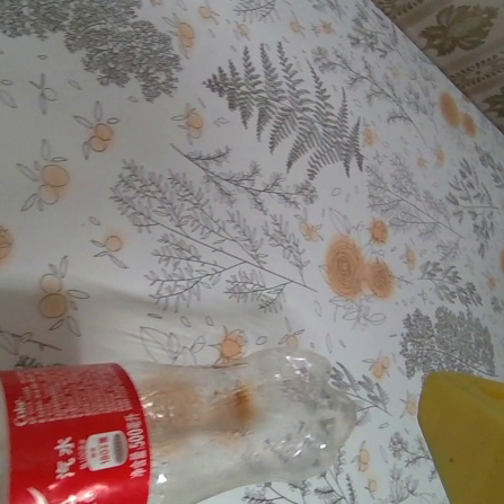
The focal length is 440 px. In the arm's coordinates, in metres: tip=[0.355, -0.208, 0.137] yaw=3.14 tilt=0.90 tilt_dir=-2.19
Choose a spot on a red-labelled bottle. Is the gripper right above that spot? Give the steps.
Red-labelled bottle: pixel (166, 425)
Where the gripper would land: (76, 377)
Offset right in the image ≈ 0.065 m
Offset up in the image ≈ -0.029 m
Image right, in the arm's axes = (cos(yaw), sin(yaw)) = (cos(3.14), sin(3.14)) = (-1.000, 0.002)
Image up, in the arm's axes = (-sin(yaw), cos(yaw)) = (-0.002, -1.000)
Move = offset right × image right + offset up × image up = 0.065 × (-1.000, 0.002) + (-0.029) × (-0.002, -1.000) = (-0.065, 0.029) m
New position = tip + move = (0.355, -0.208) + (-0.065, 0.029) = (0.290, -0.179) m
Length of the move = √((-0.065)² + 0.029²) = 0.071 m
Lined up (within 0.02 m)? 0.071 ≥ 0.02, so no
